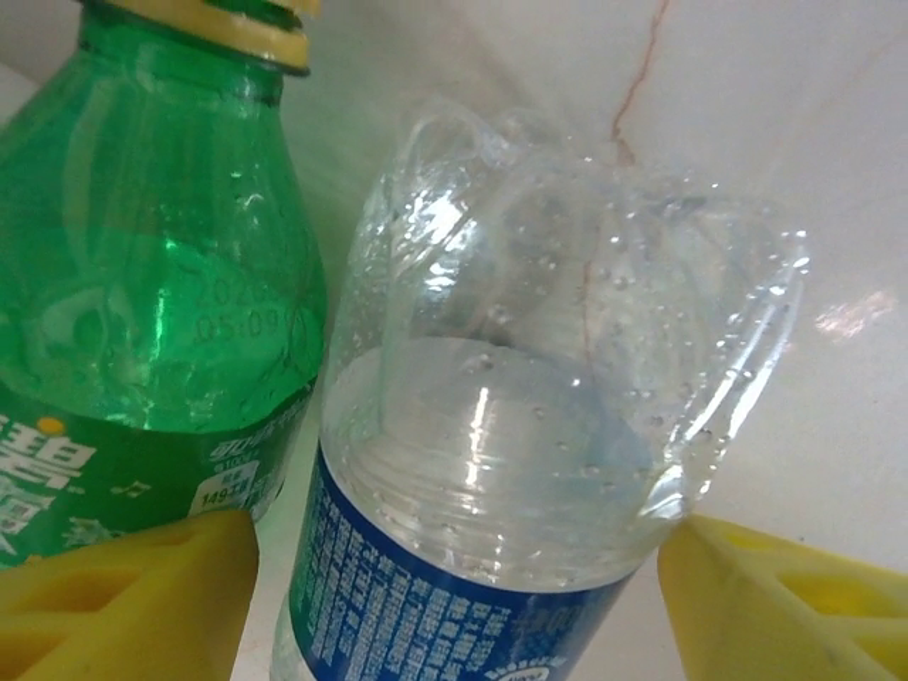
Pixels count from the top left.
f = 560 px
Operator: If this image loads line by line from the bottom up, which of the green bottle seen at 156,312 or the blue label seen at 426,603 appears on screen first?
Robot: the blue label
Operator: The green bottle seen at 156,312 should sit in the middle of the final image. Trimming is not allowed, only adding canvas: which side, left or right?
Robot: left
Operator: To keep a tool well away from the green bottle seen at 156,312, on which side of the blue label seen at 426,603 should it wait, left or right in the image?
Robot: right
